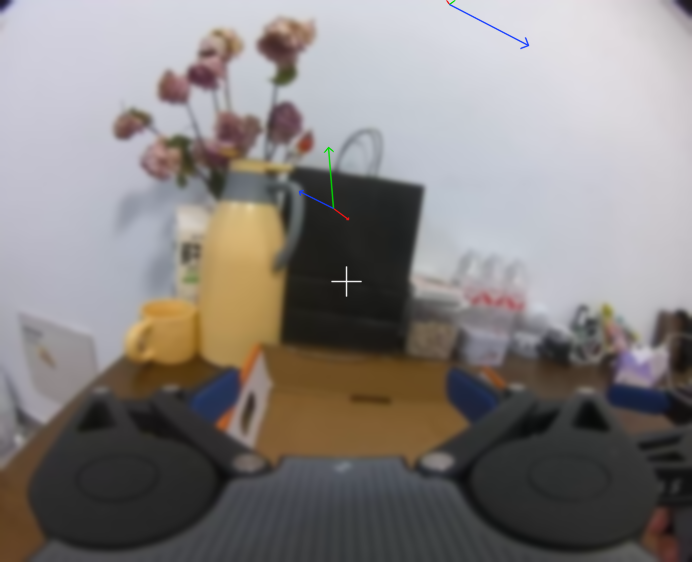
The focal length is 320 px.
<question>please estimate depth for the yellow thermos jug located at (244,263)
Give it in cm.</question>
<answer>43.2</answer>
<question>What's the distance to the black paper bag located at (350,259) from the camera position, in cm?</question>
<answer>58.6</answer>
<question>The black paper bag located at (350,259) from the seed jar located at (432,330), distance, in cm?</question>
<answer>20.8</answer>
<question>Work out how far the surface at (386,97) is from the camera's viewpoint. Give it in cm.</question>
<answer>61.2</answer>
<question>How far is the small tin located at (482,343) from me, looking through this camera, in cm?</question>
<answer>60.4</answer>
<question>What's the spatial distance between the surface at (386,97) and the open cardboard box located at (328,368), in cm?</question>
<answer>56.9</answer>
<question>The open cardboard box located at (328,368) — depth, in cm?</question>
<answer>42.8</answer>
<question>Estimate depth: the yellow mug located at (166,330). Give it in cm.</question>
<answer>42.2</answer>
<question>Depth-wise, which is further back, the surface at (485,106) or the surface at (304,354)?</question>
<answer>surface at (485,106)</answer>
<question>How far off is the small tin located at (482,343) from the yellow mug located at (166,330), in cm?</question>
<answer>57.3</answer>
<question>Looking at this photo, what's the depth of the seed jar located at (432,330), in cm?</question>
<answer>60.1</answer>
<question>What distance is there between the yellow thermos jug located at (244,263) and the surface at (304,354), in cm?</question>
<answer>14.9</answer>
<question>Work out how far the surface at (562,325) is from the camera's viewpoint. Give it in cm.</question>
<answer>75.3</answer>
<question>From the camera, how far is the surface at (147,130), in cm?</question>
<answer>60.9</answer>
